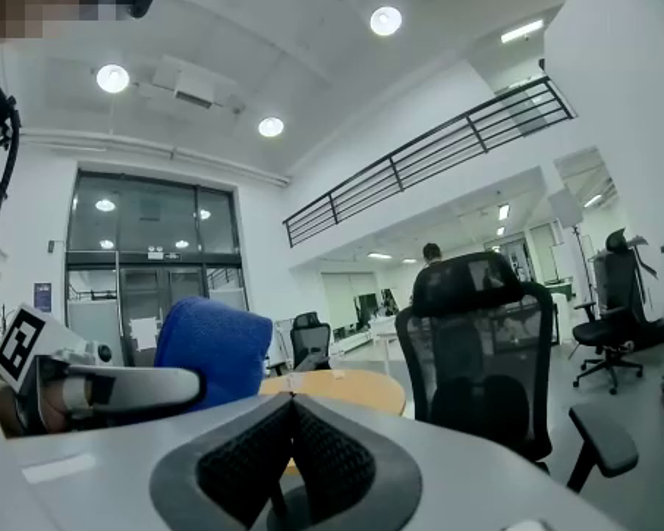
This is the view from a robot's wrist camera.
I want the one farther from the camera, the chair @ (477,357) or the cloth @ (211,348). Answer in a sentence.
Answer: Given the chair @ (477,357) and the cloth @ (211,348), the farther one from the lens is the chair.
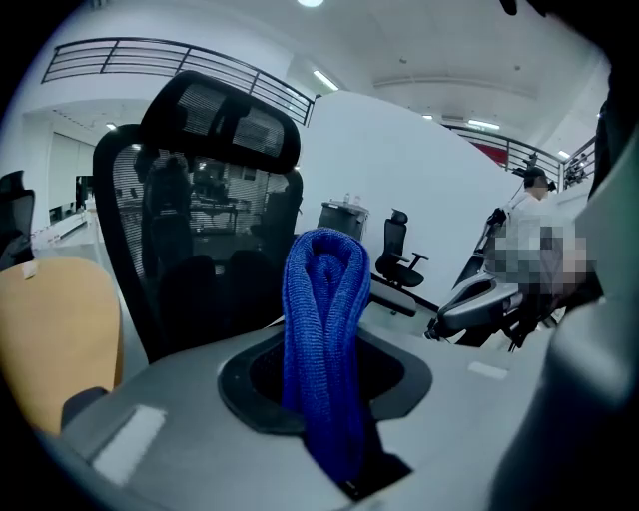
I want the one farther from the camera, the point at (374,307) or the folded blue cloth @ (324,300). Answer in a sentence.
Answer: Given the point at (374,307) and the folded blue cloth @ (324,300), the farther one from the lens is the point at (374,307).
